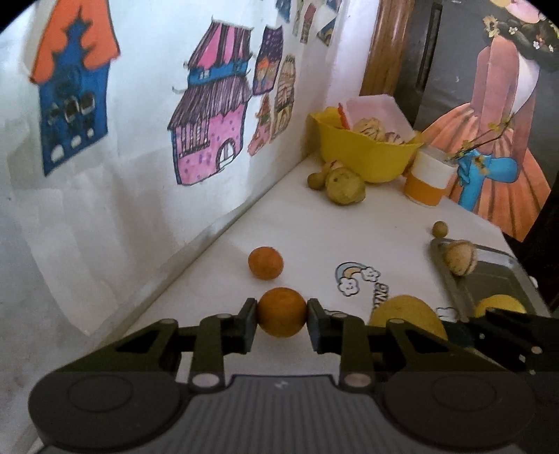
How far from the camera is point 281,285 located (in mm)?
219

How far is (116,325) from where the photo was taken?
143mm

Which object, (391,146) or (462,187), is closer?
(391,146)

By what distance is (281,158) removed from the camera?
35.9cm

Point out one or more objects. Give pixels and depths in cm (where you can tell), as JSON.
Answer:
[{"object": "orange dress", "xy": [495, 115]}, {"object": "orange roof", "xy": [49, 57]}, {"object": "white table", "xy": [314, 238], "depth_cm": 28.5}]

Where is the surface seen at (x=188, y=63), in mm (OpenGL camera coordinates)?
(-51, 98, -111)

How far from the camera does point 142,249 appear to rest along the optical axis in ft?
0.445

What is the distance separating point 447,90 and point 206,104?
0.771 m

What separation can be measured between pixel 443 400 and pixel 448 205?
1.809 feet

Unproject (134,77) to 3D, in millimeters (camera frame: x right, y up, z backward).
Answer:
(-69, 77, -88)

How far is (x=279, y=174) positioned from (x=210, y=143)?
0.216 metres

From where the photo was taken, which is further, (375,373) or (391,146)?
(391,146)

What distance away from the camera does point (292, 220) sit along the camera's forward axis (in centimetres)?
30.5

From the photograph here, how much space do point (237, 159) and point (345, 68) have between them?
45.7 cm

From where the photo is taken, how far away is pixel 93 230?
0.101 metres

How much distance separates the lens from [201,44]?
11.0 cm

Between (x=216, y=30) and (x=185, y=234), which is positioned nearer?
(x=216, y=30)

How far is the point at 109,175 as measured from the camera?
103mm
